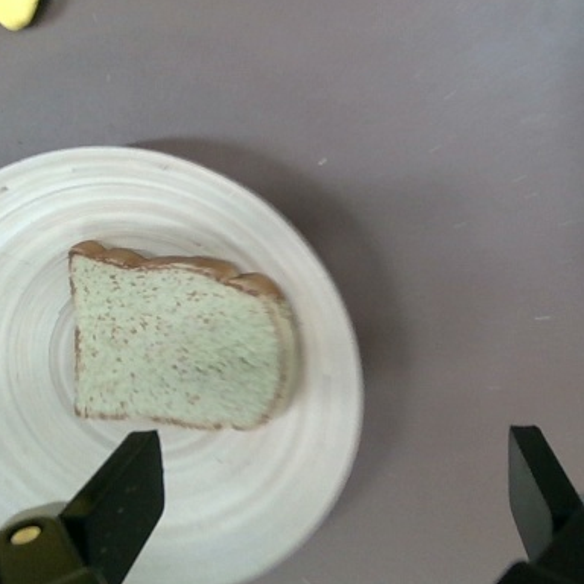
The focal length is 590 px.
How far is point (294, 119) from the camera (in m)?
0.37
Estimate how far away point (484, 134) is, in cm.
35.9
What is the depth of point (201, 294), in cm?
36.1
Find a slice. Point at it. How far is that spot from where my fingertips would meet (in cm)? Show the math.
Where the fingertips would meet: at (336, 438), depth ~ 16.4 cm
Slice: at (181, 341), depth ~ 37.2 cm
Forward = object depth - fingertip depth = 37.2 - 16.4 = 20.8 cm
Right of the fingertips ~ -11.1 cm
Down from the fingertips ~ 1.4 cm
Total distance = sqrt(forward**2 + right**2 + down**2) = sqrt(20.8**2 + (-11.1)**2 + 1.4**2) = 23.6 cm
